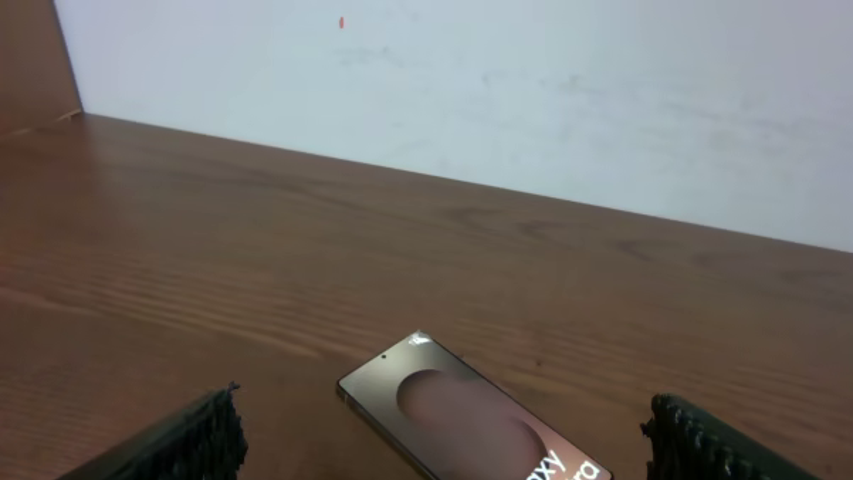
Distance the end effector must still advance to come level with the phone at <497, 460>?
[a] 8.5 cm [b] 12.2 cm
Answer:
[b] 12.2 cm
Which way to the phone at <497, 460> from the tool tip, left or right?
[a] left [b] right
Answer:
[b] right
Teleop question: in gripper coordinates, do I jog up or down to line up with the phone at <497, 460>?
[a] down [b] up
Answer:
[a] down
